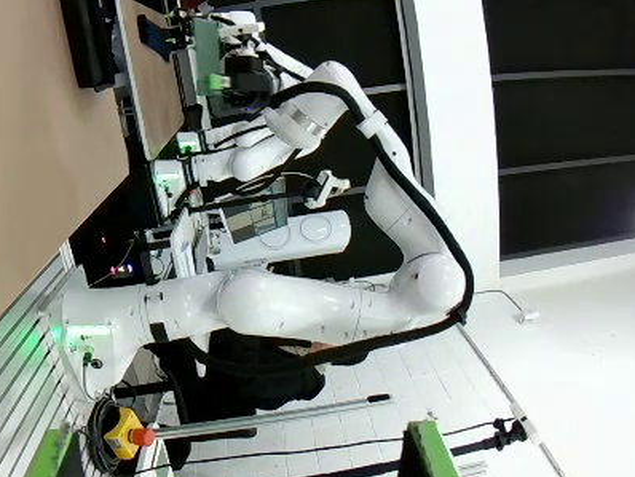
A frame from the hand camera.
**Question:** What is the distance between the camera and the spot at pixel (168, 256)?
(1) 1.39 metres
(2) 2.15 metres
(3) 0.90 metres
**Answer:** 2

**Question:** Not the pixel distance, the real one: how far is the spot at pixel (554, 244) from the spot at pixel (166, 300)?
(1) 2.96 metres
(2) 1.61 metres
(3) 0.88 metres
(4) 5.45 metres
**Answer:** 4

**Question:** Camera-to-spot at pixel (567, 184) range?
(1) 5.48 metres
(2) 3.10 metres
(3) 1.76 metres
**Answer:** 1

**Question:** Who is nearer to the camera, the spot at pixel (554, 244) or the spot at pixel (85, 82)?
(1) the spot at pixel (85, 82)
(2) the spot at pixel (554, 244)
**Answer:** 1

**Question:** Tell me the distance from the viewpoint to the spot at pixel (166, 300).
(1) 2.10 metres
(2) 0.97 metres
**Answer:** 2

